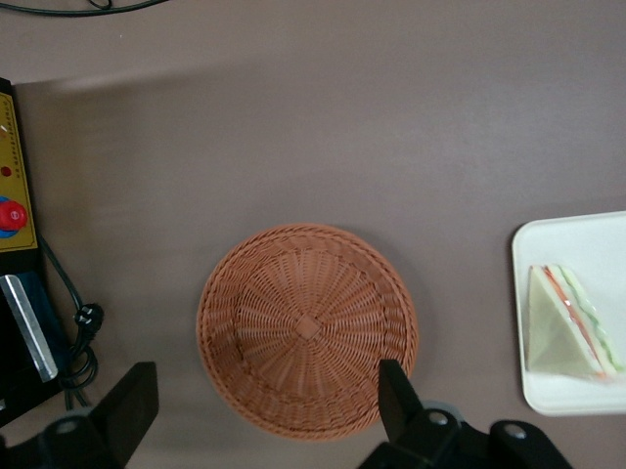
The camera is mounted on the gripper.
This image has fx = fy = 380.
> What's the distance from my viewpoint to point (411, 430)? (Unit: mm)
around 101mm
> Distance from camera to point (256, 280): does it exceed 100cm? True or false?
false
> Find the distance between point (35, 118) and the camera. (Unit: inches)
around 22.8in
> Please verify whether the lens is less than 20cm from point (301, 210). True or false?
false
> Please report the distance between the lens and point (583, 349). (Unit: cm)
around 50.1cm
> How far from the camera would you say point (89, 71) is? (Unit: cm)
around 56.5cm
